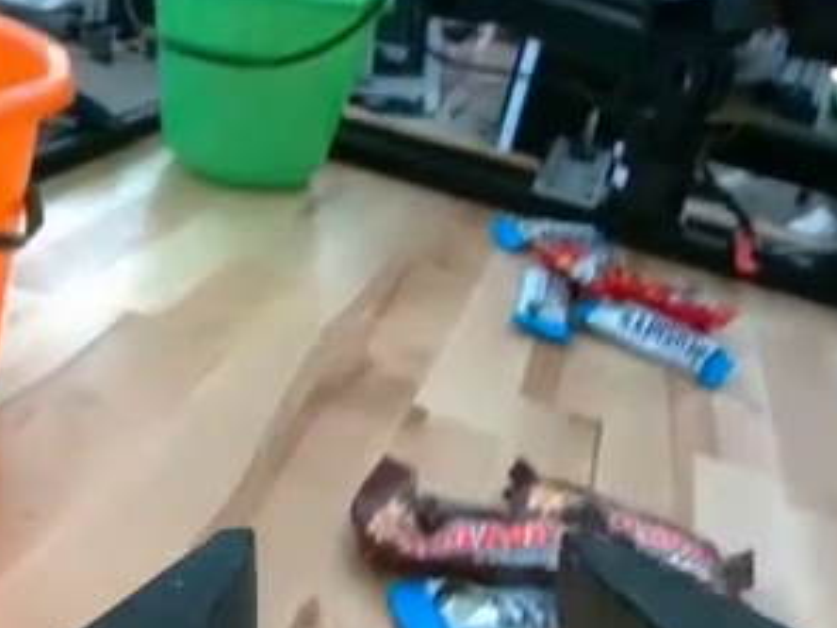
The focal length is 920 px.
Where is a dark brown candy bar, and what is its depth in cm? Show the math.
Position in the image: (561, 502)
Opposite edges: (510, 485), (752, 582)
Size in pixels = √((752 − 510)² + (582 − 485)²) = 261 px
True size ≈ 9.5 cm
Depth = focal length × true size ÷ size in pixels = 920 × 9.5 ÷ 261 = 33.5 cm
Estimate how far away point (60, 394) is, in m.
0.37
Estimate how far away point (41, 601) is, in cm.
27.7
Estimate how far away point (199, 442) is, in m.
0.36
